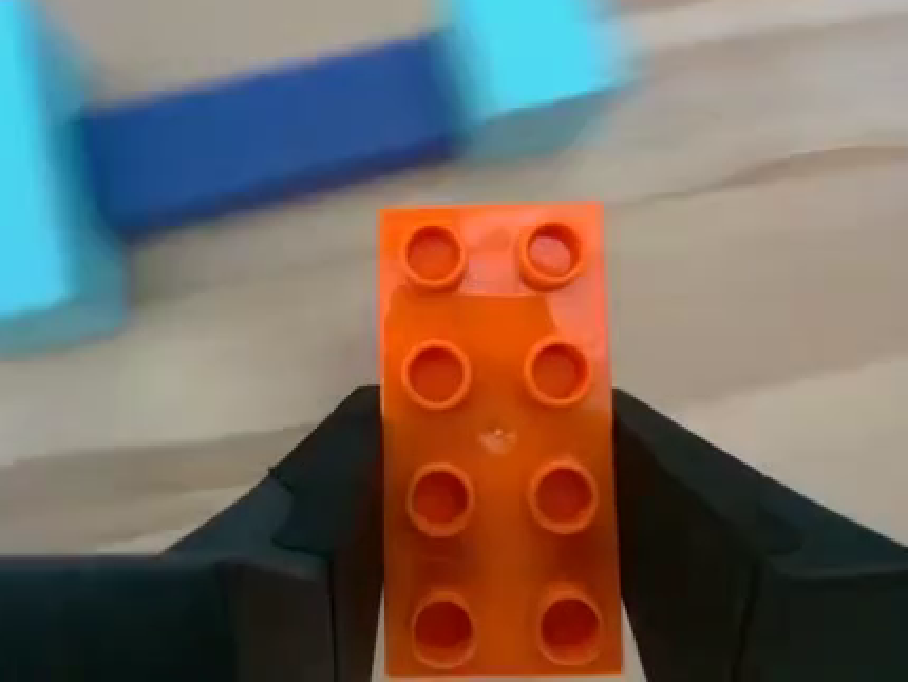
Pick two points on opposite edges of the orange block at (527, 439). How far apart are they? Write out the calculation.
Physical size ~ 3.0 cm
Edges: (384, 443), (608, 437)
Size in pixels = sqrt((608 - 384)**2 + (443 - 437)**2) = 224 px
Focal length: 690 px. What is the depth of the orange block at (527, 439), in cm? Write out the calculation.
Distance = focal length * physical size / size in pixels = 690 * 3.0 / 224 = 9.2 cm
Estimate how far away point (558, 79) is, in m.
0.151
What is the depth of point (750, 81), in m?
0.201
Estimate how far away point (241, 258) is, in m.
0.165
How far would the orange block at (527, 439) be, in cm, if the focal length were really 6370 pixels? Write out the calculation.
Distance = focal length * physical size / size in pixels = 6370 * 3.0 / 224 = 85.3 cm
